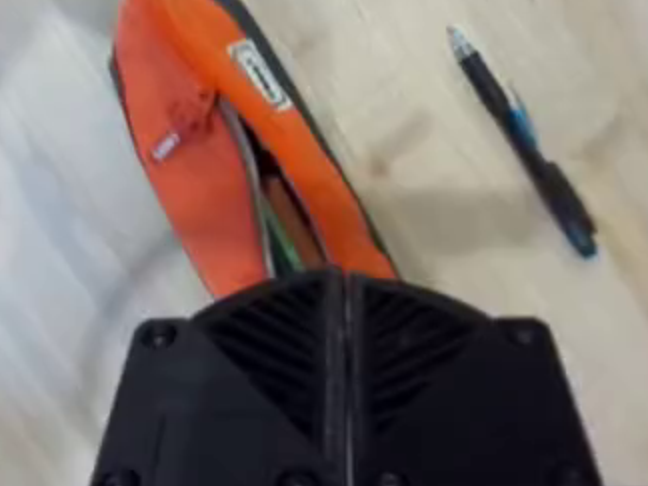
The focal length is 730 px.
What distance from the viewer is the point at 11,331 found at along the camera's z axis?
389 millimetres

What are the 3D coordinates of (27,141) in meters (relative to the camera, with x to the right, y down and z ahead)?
(-0.154, -0.053, 0.382)

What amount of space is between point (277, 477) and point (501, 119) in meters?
0.31

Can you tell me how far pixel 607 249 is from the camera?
1.327 ft

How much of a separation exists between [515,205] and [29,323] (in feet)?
0.88

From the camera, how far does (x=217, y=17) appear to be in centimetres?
33.5

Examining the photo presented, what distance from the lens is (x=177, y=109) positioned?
0.31 meters

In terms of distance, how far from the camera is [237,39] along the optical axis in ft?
1.10

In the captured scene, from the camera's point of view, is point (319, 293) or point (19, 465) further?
point (19, 465)

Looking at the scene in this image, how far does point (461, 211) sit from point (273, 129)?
139mm

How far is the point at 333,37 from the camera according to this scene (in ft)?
1.27

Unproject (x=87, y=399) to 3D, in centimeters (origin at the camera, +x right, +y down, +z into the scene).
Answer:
(-12.6, 8.3, 39.4)

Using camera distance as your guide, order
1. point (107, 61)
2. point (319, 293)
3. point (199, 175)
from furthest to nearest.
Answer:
point (107, 61) > point (199, 175) > point (319, 293)

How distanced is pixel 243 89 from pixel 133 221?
121 millimetres

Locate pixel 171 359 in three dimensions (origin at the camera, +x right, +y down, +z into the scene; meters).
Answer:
(-0.030, 0.023, 0.143)

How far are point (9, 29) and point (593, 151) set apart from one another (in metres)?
0.32

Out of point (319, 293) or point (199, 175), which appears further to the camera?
point (199, 175)

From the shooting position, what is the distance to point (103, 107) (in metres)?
0.38

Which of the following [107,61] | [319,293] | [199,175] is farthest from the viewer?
[107,61]

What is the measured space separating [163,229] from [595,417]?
26.2cm

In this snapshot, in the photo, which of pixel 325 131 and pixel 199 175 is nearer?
pixel 199 175

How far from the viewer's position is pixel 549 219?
15.80 inches

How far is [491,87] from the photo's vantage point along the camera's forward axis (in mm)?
385
